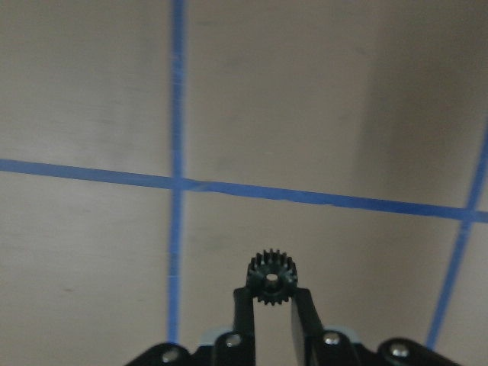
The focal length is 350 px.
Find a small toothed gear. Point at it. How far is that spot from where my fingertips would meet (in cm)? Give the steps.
Where the fingertips would meet: pixel (271, 310), depth ~ 16.0 cm
Small toothed gear: pixel (271, 281), depth ~ 16.1 cm
Ahead = object depth - fingertip depth = 16.1 - 16.0 = 0.1 cm
Right of the fingertips ~ 0.0 cm
Down from the fingertips ~ -1.3 cm
Straight-line distance = sqrt(ahead**2 + right**2 + down**2) = sqrt(0.1**2 + 0.0**2 + (-1.3)**2) = 1.3 cm
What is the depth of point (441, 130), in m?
0.27
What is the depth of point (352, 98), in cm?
26.5
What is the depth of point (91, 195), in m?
0.29
